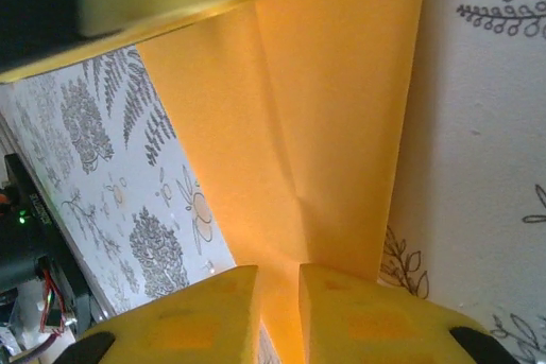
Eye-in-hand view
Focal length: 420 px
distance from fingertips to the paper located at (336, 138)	3.7 centimetres
